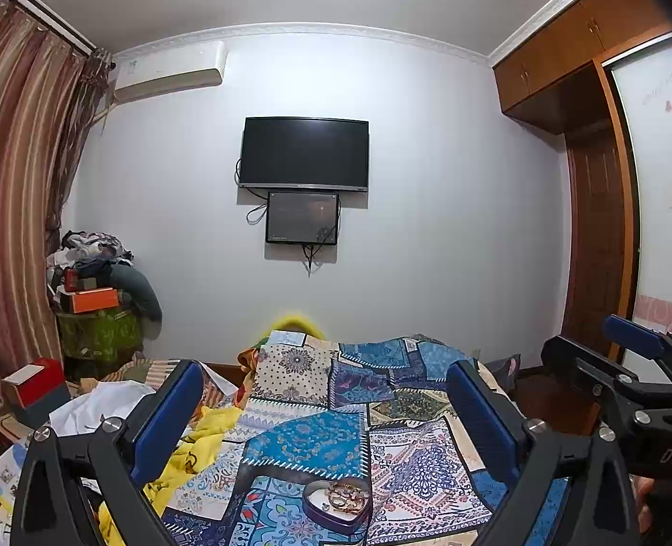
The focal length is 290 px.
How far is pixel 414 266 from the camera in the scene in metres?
1.749

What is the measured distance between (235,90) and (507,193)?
196.7 centimetres

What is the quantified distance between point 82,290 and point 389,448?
157.8cm

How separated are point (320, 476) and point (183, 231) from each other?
1.611 m

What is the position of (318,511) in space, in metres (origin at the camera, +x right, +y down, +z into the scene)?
(-0.020, 0.322, 0.299)

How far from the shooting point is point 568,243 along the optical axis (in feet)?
5.949

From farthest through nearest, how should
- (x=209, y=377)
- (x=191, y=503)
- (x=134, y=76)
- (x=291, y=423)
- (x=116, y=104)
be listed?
(x=116, y=104), (x=134, y=76), (x=209, y=377), (x=291, y=423), (x=191, y=503)

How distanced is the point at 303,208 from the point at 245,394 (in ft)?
3.527

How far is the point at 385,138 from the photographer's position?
1664 millimetres

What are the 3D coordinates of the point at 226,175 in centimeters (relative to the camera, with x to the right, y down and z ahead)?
(-65.2, -58.9, 159.7)

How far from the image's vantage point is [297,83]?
1577mm

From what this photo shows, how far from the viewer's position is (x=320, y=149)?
1567mm

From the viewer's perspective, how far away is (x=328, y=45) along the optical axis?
1.563 metres

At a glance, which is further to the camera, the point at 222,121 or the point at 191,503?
the point at 222,121

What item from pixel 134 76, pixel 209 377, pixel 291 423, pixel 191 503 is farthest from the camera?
pixel 134 76

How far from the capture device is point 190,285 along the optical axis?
162.9 cm

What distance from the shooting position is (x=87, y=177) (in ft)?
4.817

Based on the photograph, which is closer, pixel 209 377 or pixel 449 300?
pixel 209 377

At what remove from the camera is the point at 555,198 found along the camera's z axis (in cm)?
181.9

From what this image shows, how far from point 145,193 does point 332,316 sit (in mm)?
1446

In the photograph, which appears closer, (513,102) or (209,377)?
(209,377)

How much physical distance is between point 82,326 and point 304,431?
1.431m

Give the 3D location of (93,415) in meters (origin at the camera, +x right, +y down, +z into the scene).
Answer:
(-0.683, 0.401, 0.538)
